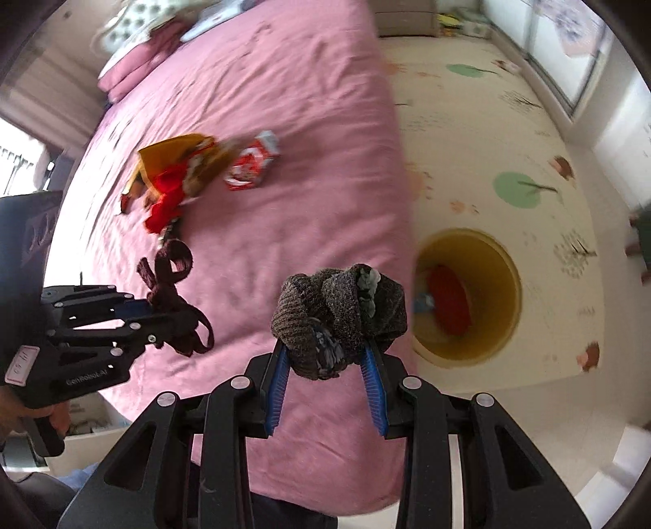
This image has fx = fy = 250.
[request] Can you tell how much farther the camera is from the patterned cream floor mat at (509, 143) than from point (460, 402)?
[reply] The gap is 63.2 centimetres.
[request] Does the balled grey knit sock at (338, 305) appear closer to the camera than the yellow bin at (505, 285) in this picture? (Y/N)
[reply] Y
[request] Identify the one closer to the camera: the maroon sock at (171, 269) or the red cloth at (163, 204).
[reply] The maroon sock.
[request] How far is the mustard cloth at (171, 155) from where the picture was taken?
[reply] Around 30.4 centimetres.
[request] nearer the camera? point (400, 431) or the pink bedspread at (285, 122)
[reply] Point (400, 431), it seems.
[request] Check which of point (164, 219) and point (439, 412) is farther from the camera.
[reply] It's point (164, 219).
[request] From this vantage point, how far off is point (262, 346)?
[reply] About 26.6 centimetres.
